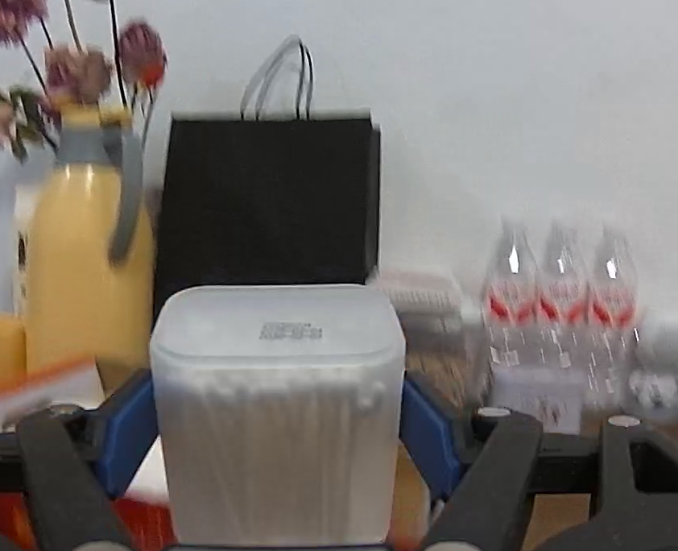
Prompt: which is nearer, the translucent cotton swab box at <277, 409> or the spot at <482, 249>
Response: The translucent cotton swab box at <277, 409>

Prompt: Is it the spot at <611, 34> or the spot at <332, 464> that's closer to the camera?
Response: The spot at <332, 464>

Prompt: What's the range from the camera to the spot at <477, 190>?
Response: 27.2 inches

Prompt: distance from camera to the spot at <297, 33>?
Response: 28.4 inches

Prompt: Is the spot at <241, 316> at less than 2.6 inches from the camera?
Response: No

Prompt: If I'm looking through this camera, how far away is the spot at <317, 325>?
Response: 4.7 inches

